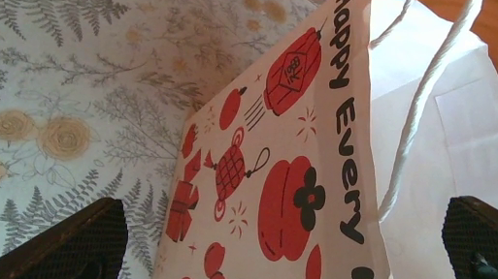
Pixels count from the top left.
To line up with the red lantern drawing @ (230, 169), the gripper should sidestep left.
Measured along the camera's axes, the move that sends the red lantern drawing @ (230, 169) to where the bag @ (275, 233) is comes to 3.2 cm to the right, 1.8 cm down and 7.0 cm back.
